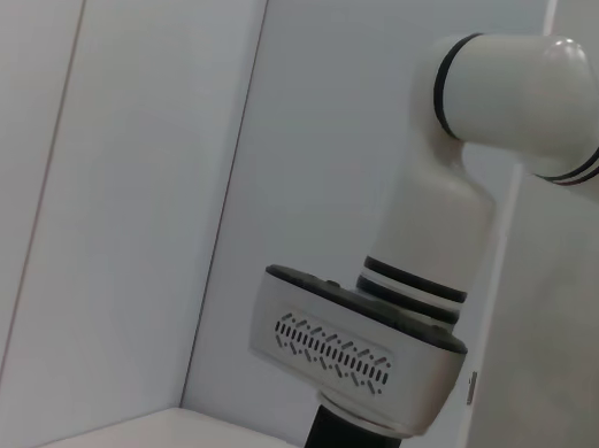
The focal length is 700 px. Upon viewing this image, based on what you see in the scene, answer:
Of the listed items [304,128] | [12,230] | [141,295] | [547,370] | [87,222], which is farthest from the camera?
[547,370]

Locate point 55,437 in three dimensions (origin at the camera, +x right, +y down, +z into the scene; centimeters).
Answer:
(-25.9, 22.7, 74.5)

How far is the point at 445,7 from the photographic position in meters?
0.950

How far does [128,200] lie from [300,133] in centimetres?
30.2

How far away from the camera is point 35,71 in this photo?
614 mm

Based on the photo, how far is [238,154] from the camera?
102.3 centimetres

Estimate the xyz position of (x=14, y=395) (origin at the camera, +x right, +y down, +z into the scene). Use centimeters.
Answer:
(-27.3, 16.5, 66.9)

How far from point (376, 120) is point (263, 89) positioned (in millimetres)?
175

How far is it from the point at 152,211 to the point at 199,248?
0.150 metres

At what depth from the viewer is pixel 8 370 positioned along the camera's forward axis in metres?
0.654

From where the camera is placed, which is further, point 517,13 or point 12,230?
point 517,13

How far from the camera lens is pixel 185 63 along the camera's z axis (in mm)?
854

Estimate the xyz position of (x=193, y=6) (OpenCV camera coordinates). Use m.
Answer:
(-0.128, -0.265, 0.850)

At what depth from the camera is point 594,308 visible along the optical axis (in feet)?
5.697

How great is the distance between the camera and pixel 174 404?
3.275 feet

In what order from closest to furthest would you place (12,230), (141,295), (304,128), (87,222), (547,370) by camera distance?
(12,230), (87,222), (141,295), (304,128), (547,370)

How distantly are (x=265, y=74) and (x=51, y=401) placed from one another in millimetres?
542

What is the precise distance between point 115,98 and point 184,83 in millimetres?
141

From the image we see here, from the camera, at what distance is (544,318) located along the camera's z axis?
1.758 m

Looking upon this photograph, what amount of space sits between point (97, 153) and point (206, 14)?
0.265m

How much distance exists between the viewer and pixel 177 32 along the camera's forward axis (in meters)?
0.824

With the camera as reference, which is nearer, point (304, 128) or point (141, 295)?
point (141, 295)

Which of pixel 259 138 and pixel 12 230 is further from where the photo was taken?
pixel 259 138
